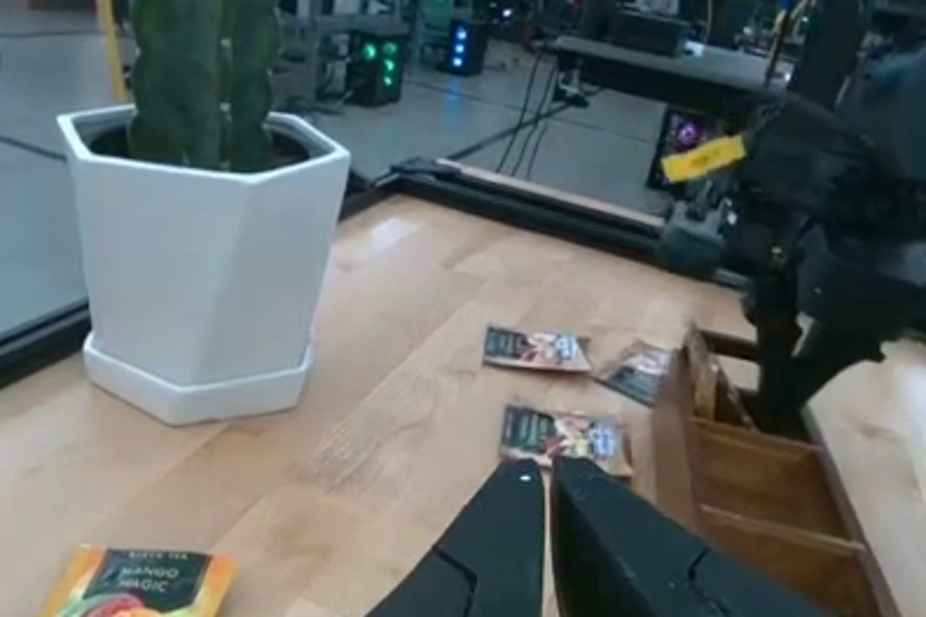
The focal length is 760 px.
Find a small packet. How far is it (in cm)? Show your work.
Position in the image: (139, 597)
Opposite edges: (51, 597), (222, 594)
Size in the image = sqrt((222 - 51)^2 + (597 - 594)^2) = 171 px
Physical size: about 6.3 cm
Distance = focal length * physical size / size in the image = 760 * 6.3 / 171 = 28.0 cm
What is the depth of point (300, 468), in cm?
38.2
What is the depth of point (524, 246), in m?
0.73
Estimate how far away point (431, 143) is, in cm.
318.0
